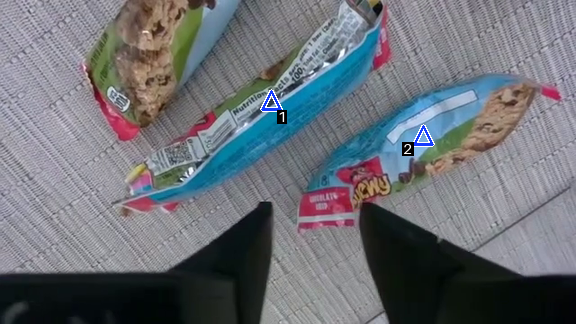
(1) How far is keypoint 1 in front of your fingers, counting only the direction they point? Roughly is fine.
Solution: 1 in
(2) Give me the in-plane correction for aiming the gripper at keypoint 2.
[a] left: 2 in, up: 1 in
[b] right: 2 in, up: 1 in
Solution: b
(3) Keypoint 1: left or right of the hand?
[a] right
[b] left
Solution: b
